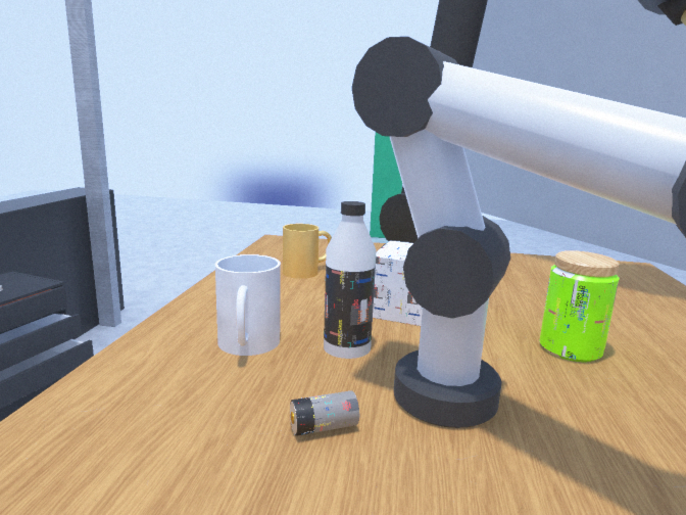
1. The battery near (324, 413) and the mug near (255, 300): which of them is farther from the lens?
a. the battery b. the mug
b. the mug
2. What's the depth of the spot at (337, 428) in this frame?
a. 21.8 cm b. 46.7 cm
b. 46.7 cm
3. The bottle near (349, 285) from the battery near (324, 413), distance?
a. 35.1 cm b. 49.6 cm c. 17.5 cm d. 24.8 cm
c. 17.5 cm
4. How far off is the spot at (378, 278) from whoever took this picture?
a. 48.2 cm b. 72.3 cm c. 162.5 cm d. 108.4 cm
b. 72.3 cm
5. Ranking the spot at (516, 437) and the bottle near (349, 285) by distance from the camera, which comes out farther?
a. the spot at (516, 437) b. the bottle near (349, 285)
b. the bottle near (349, 285)
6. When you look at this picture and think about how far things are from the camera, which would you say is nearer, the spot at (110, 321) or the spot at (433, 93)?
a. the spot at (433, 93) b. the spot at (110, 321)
a. the spot at (433, 93)
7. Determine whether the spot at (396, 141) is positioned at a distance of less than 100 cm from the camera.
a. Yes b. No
a. Yes
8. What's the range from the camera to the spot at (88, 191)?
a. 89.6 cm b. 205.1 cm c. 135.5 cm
b. 205.1 cm
